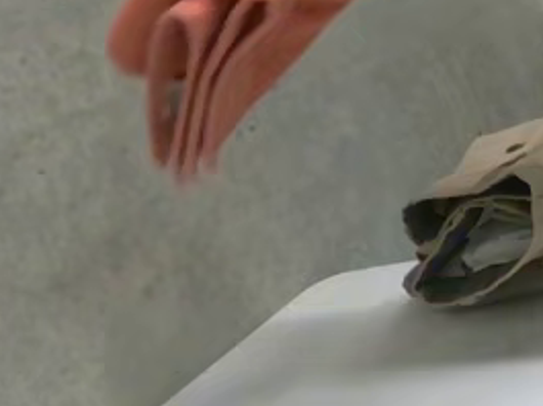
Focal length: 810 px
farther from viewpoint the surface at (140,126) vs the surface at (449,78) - the surface at (449,78)
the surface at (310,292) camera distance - 100 cm
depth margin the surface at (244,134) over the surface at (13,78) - 20 cm
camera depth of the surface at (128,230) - 86 cm
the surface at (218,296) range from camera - 92 cm
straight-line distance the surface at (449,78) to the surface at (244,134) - 52 cm
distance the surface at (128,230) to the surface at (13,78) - 19 cm
